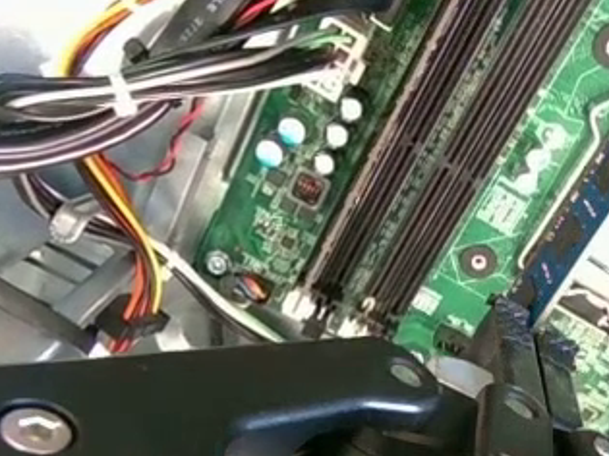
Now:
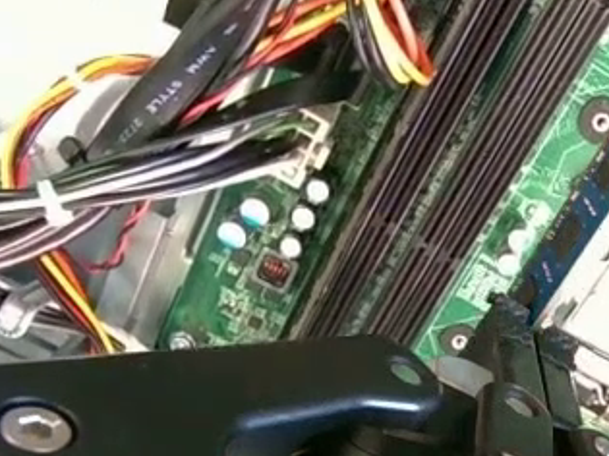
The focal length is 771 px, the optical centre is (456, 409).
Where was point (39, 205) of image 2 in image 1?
[110, 93]
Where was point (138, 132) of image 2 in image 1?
[198, 31]
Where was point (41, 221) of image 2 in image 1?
[109, 112]
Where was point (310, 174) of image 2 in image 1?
[345, 92]
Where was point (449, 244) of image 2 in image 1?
[471, 165]
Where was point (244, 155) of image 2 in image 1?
[290, 61]
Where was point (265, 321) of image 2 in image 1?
[297, 241]
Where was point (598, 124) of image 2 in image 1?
out of view
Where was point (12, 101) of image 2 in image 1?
[63, 30]
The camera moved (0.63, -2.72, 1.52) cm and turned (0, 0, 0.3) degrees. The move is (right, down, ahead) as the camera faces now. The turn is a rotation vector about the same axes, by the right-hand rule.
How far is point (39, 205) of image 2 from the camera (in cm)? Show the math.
Match in image 1: (110, 93)
Lens distortion: small
With the camera's turn undone = (110, 93) rotated by (0, 0, -0.3) degrees = (108, 95)
Disparity in y = 95 - 205 = -110 px
Pixels from centre = 95 - 409 = -314 px
Depth = (focal length * move down - pixels from centre * move ahead) / disparity = (771 * (-2.72) - (-314) * 1.52) / (-110) = (-2097.12 - (-477.28)) / (-110) = -1619.84 / (-110) = 14.7 cm
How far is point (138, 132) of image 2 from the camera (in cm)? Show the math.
Match in image 1: (198, 31)
Lens distortion: small
With the camera's turn undone = (198, 31) rotated by (0, 0, -0.3) degrees = (196, 32)
Disparity in y = 32 - 132 = -100 px
Pixels from centre = 32 - 409 = -377 px
Depth = (focal length * move down - pixels from centre * move ahead) / disparity = (771 * (-2.72) - (-377) * 1.52) / (-100) = (-2097.12 - (-573.04)) / (-100) = -1524.08 / (-100) = 15.2 cm
